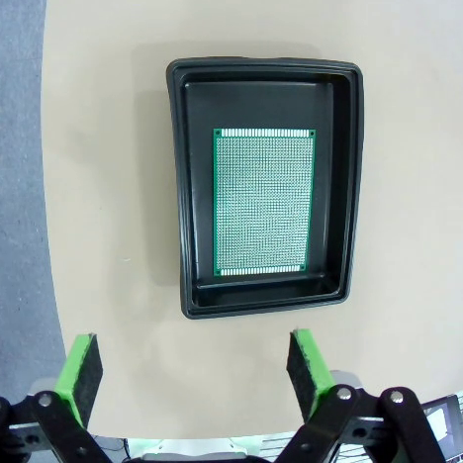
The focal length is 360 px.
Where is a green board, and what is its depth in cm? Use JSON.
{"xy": [263, 165], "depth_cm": 26.4}
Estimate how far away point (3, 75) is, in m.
0.982
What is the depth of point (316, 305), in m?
0.278
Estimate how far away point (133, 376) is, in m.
0.329
